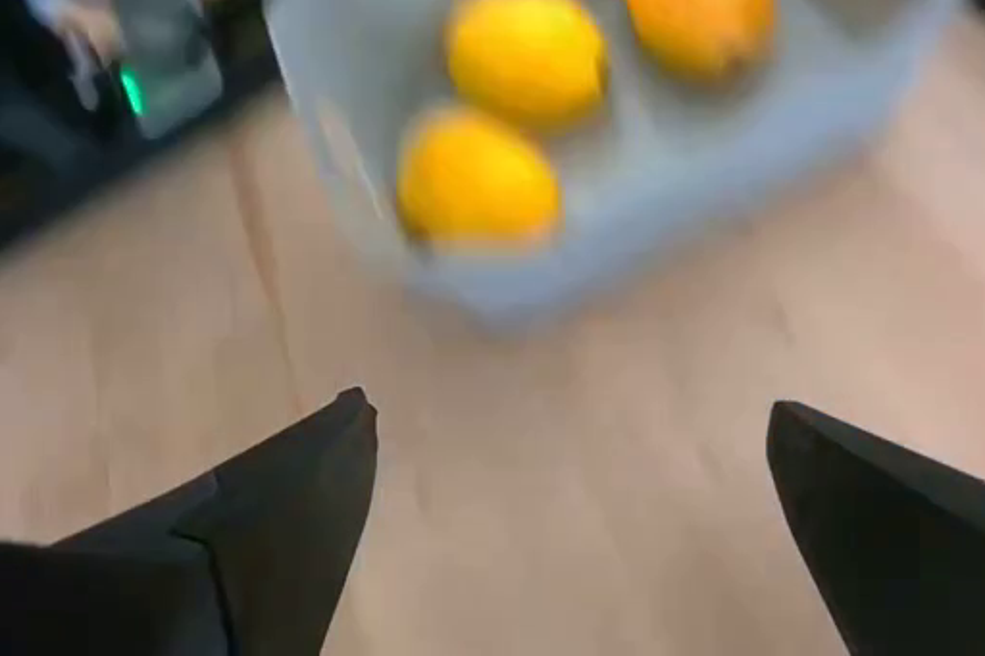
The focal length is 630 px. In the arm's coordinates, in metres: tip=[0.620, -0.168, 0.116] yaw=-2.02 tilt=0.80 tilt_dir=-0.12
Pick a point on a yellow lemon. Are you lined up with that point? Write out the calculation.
Yellow lemon: pixel (701, 4)
Spot straight below the gripper: (661, 490)
Error right in the image ≈ 0.032 m
Error up in the image ≈ 0.155 m
Image right, in the arm's axes = (cos(yaw), sin(yaw)) = (cos(-2.02), sin(-2.02)) = (-0.434, -0.901)
Image up, in the arm's axes = (-sin(yaw), cos(yaw)) = (0.901, -0.434)
Move = error right * image right + error up * image up = 0.032 * (-0.434, -0.901) + 0.155 * (0.901, -0.434) = (0.126, -0.096) m
Target = tip + move = (0.620, -0.168) + (0.126, -0.096) = (0.746, -0.264) m
Length of the move = sqrt(0.126^2 + (-0.096)^2) = 0.158 m
Lined up (within 0.02 m)? 0.158 >= 0.02, so no
